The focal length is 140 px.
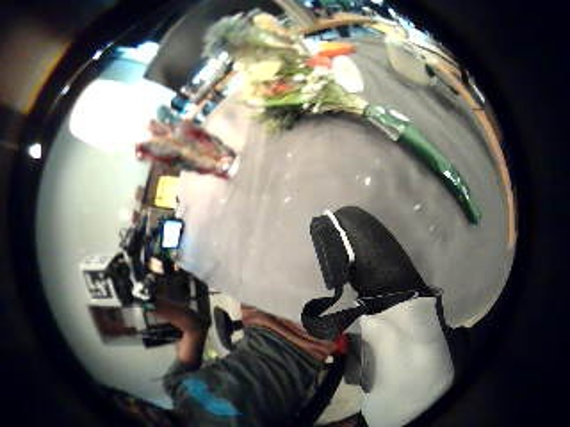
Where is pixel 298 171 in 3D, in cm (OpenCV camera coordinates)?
(4.0, -9.0, 23.0)

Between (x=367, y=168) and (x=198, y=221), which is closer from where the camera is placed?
(x=367, y=168)

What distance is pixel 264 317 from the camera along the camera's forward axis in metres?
0.399

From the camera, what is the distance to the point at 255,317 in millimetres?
413

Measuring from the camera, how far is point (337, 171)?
0.618 ft

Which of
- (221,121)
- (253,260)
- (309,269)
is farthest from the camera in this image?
(221,121)

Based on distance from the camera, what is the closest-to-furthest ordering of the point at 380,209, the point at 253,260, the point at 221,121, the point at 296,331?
the point at 380,209, the point at 253,260, the point at 296,331, the point at 221,121

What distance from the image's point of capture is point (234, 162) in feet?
1.078

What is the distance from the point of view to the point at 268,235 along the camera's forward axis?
0.820 feet

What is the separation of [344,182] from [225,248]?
292 mm

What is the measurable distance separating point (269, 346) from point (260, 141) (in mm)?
556

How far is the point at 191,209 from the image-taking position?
0.506 meters

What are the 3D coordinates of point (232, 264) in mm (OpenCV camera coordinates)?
(-99, 95, 301)

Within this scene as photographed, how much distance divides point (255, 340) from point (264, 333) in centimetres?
3.7

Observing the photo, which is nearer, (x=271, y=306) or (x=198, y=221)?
(x=271, y=306)

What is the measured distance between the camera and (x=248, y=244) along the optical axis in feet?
0.911

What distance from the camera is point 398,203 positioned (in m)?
0.134

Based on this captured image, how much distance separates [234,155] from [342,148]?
263 millimetres

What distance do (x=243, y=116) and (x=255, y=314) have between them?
2.220ft

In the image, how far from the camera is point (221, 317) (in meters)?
0.520

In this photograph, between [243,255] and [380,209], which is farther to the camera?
[243,255]

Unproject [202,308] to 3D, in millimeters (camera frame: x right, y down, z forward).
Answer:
(-1399, 1639, 2151)

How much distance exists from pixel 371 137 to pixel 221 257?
39.4 centimetres
